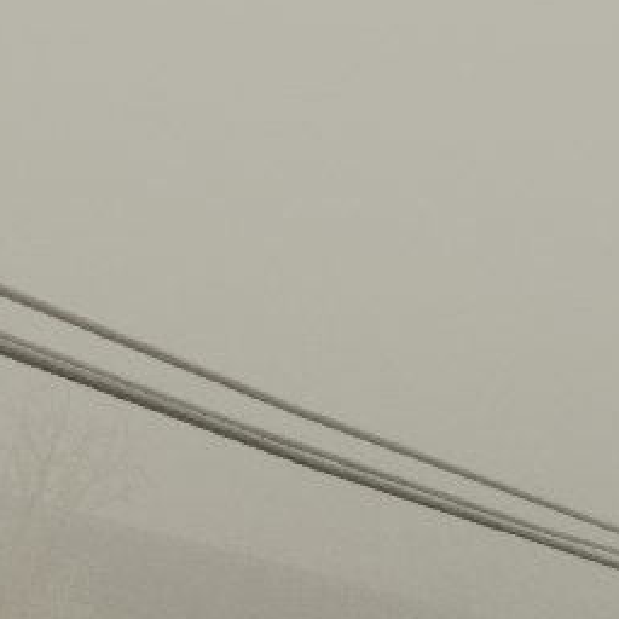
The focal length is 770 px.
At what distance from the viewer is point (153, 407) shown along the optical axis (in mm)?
4533

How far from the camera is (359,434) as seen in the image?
638 cm

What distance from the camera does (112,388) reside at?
14.6 ft
